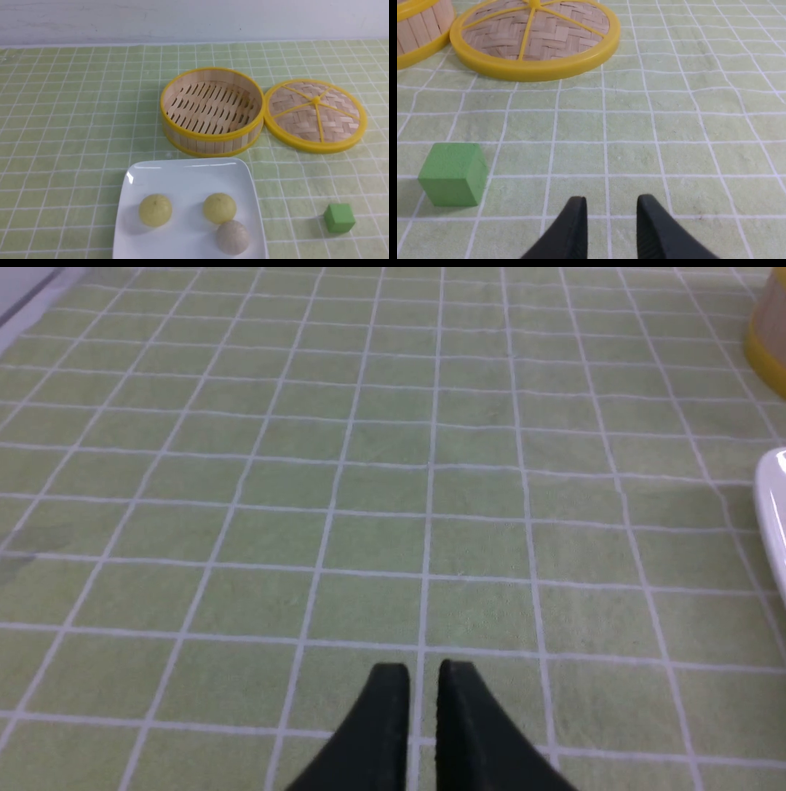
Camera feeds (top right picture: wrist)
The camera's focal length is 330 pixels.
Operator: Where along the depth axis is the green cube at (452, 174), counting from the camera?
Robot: 22.7 cm from the camera.
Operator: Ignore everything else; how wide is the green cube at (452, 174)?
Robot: Probably around 5.1 cm.
